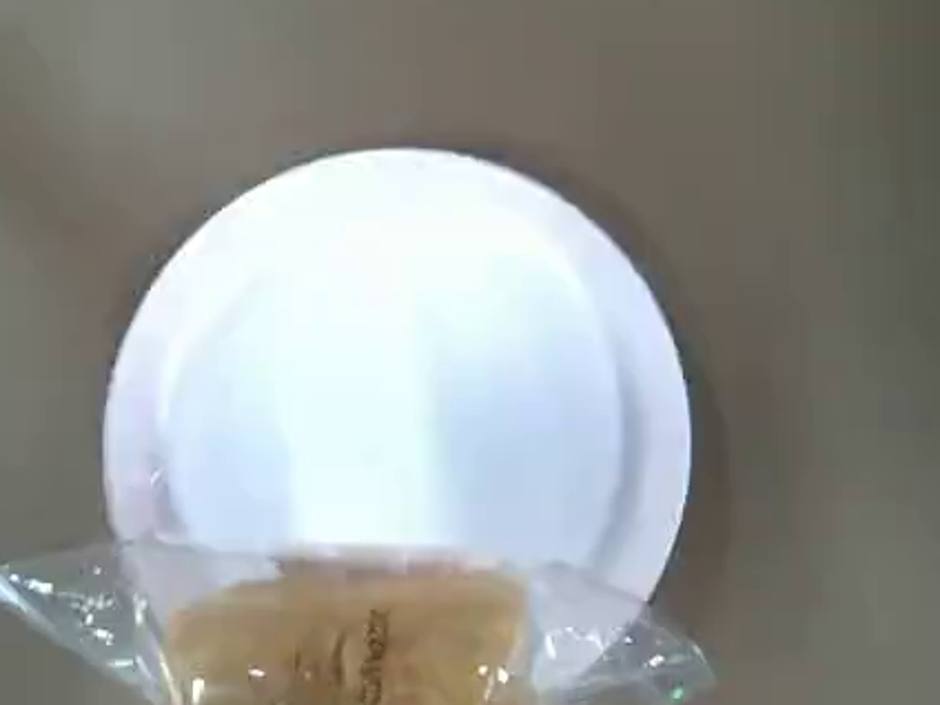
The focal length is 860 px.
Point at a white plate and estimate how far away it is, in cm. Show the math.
Position in the image: (397, 349)
Endpoints: (131, 327), (683, 390)
Span in pixels = sqrt((683 - 131)^2 + (390 - 327)^2) = 556 px
Actual span: about 17.9 cm
Distance = focal length * actual span / span in pixels = 860 * 17.9 / 556 = 27.7 cm
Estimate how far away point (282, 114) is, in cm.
29.5
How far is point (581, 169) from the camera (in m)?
0.277
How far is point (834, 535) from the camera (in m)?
0.260
